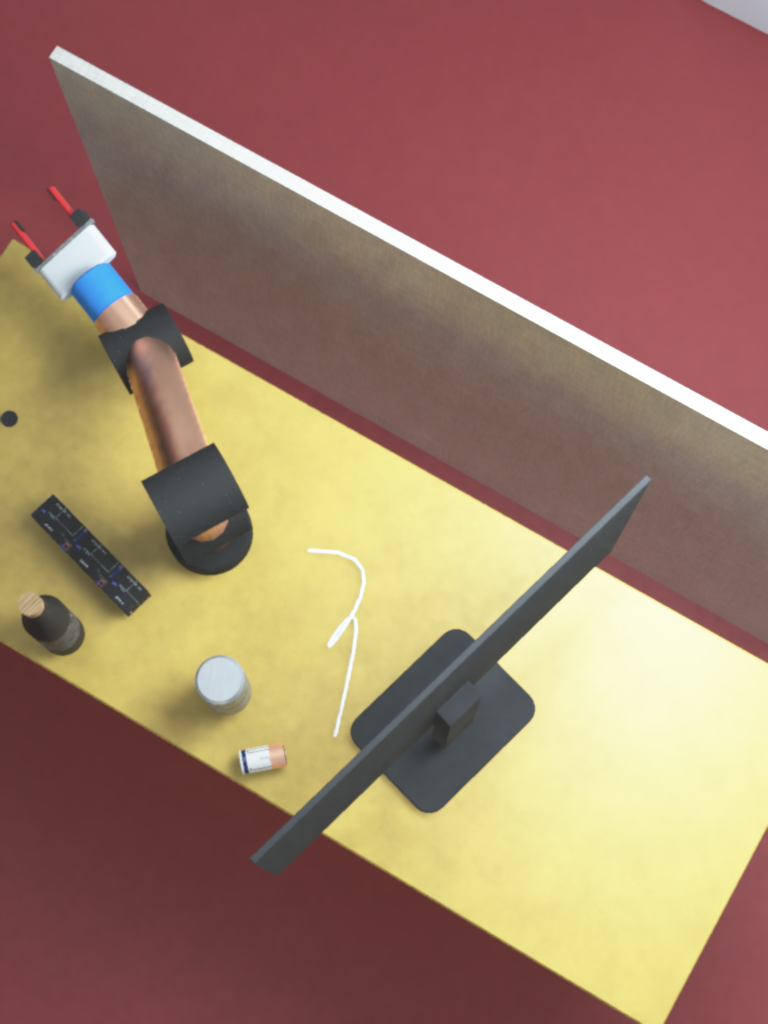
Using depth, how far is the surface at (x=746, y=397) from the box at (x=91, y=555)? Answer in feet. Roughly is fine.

4

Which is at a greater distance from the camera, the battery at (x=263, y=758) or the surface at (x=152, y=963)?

surface at (x=152, y=963)

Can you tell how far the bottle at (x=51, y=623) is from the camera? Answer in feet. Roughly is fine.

7

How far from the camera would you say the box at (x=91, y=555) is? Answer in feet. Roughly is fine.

8

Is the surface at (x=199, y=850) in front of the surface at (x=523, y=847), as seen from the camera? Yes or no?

no

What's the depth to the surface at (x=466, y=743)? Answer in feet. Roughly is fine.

8

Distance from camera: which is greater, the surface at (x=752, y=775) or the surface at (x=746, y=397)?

surface at (x=746, y=397)

